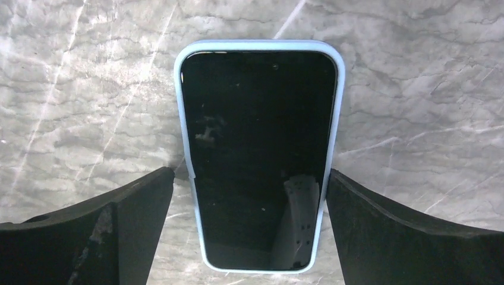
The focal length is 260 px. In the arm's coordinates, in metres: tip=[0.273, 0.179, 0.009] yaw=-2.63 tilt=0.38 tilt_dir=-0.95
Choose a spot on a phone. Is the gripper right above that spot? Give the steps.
Phone: pixel (258, 154)
Going straight down, the gripper lands at: (246, 173)
Error right in the picture ≈ 0.007 m
Error up in the picture ≈ 0.018 m
Picture right, in the arm's axes = (cos(yaw), sin(yaw)) = (cos(-2.63), sin(-2.63)) = (-0.872, -0.490)
Picture up, in the arm's axes = (-sin(yaw), cos(yaw)) = (0.490, -0.872)
Move = error right × picture right + error up × picture up = 0.007 × (-0.872, -0.490) + 0.018 × (0.490, -0.872) = (0.003, -0.019) m
Goal = tip + move = (0.273, 0.179) + (0.003, -0.019) = (0.276, 0.160) m
Length of the move = √(0.003² + (-0.019)²) = 0.019 m
Lined up (within 0.02 m)? 0.019 < 0.02, so yes
